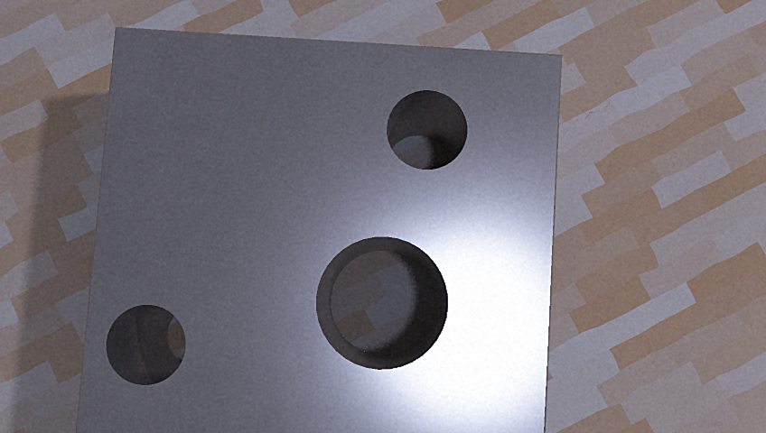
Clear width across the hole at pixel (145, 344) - 2.1 centimetres
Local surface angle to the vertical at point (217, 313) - 90 degrees
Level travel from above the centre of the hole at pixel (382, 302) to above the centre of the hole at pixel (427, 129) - 4.7 centimetres
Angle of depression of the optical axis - 84 degrees
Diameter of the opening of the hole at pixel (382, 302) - 3.5 centimetres
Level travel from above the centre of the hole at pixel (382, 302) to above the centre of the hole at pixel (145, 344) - 6.2 centimetres
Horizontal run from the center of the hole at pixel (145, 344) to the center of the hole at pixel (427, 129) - 9.2 centimetres
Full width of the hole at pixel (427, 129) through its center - 2.1 centimetres
